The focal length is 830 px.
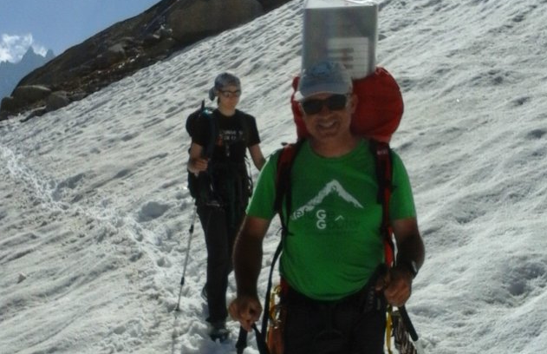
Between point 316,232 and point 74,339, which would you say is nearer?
point 316,232

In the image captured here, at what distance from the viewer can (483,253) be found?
7.07m

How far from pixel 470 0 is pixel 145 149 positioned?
287 inches

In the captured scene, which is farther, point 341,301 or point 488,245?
point 488,245

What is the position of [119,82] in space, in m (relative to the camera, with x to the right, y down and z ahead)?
(-4.69, -2.86, 25.43)

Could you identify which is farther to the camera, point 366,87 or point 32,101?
point 32,101

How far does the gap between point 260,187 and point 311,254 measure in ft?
1.29

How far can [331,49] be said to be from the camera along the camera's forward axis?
4.50 m

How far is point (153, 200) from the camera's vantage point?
39.8ft

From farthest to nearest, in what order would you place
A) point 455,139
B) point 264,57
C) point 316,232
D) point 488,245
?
point 264,57 > point 455,139 > point 488,245 > point 316,232

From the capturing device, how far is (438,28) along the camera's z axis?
16360mm

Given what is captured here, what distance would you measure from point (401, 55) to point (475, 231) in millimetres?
8172

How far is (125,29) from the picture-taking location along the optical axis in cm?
3555

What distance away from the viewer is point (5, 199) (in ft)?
52.7

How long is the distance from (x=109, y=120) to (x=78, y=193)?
20.6 feet

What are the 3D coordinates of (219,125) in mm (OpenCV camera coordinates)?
(-437, -419, 6785)

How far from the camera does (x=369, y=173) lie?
148 inches

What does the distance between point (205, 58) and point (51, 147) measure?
5.23 metres

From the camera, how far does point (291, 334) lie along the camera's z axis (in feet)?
12.6

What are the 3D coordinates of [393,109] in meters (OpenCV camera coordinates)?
(0.60, -0.34, 4.15)

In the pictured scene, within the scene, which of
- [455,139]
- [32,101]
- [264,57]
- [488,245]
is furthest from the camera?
[32,101]

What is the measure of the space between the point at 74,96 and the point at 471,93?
17.1 metres

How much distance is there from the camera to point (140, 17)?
35514 mm
